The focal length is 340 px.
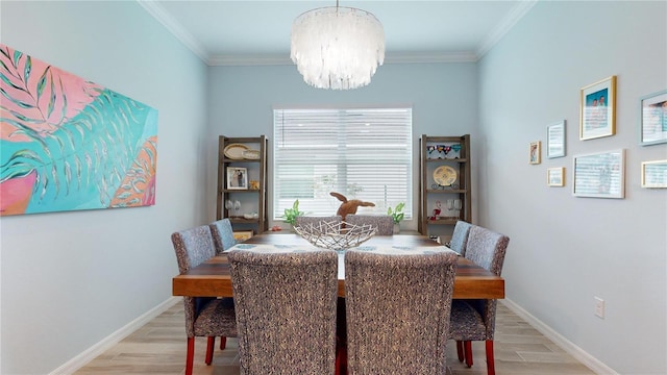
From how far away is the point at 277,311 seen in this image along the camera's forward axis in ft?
4.55

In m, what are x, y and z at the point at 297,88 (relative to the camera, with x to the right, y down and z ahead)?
(-0.43, -1.20, 4.17)

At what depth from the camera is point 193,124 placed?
12.7 feet

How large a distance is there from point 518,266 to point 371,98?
239cm

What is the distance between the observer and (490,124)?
378 centimetres

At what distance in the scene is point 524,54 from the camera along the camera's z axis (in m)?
3.08

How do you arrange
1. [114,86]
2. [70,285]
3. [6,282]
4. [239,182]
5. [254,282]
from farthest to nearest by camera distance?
[239,182]
[114,86]
[70,285]
[6,282]
[254,282]

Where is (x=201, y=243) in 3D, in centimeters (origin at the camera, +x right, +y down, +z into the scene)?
(-82, 35, 214)

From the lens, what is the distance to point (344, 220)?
2.93m

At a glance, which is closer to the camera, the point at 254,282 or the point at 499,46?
the point at 254,282

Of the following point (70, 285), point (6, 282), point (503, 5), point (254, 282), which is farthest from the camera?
point (503, 5)

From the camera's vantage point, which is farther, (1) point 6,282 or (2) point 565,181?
(2) point 565,181

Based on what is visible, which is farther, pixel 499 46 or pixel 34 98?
pixel 499 46

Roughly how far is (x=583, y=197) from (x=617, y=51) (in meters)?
0.91

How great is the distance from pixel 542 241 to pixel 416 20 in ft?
7.38

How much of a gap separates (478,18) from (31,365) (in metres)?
4.19

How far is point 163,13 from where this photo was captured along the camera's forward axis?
311 centimetres

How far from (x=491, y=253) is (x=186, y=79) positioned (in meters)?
3.38

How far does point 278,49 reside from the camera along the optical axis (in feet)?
12.9

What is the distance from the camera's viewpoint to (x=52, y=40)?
2.02m

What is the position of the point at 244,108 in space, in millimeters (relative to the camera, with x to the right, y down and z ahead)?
(-1092, -964, 4223)

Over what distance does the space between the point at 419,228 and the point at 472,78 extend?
189 cm

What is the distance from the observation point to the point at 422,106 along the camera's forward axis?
13.5 ft
